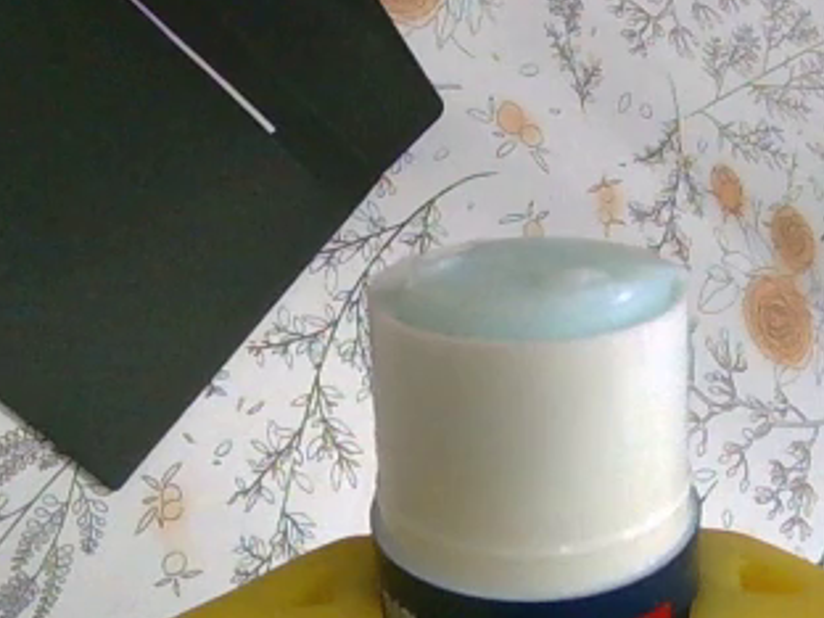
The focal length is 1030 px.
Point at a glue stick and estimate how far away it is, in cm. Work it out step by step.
Location: (534, 508)
Edges: (379, 546), (693, 542)
Size in the image = √((693 − 379)² + (546 − 542)²) = 314 px
Physical size ≈ 2.3 cm
Depth = focal length × physical size / size in the image = 1030 × 2.3 / 314 = 7.5 cm
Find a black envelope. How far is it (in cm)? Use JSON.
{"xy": [27, 33], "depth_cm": 27.5}
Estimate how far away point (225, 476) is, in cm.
26.7
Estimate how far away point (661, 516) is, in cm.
7.4
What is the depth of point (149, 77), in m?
0.291
